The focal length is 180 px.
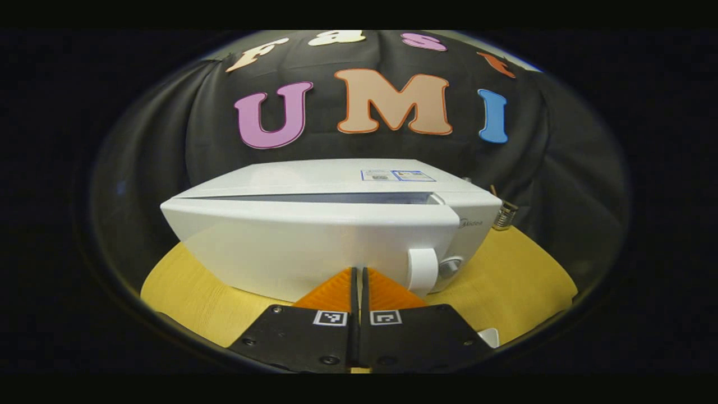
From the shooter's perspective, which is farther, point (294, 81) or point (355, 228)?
point (294, 81)

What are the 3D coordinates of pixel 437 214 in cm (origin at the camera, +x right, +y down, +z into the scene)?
(5.9, 0.8, 12.6)

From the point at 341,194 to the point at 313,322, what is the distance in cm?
11.7

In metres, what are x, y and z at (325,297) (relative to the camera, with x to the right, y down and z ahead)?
(-0.021, 0.065, 0.096)

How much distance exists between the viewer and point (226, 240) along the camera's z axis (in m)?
0.141

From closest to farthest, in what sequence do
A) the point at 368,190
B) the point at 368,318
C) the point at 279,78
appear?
1. the point at 368,318
2. the point at 368,190
3. the point at 279,78

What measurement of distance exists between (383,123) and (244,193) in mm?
449

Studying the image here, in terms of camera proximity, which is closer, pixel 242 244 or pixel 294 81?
pixel 242 244

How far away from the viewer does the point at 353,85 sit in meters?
0.413

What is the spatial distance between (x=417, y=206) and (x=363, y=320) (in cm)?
10.0

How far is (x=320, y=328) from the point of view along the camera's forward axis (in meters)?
0.062

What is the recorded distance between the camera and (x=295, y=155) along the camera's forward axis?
518mm

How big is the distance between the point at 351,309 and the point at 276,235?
0.086m

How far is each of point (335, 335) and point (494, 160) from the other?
2.117 feet

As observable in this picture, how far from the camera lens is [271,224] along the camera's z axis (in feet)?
0.405

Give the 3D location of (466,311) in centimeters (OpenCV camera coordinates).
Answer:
(18.0, 20.4, 21.1)

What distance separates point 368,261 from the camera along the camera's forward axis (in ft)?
0.471

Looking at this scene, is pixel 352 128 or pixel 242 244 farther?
pixel 352 128

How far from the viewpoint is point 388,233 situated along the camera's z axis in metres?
0.125

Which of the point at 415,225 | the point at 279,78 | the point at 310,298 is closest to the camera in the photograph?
the point at 310,298

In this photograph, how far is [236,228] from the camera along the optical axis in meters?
0.129

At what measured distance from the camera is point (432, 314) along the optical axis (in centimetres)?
6.9

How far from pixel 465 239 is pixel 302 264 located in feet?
0.559
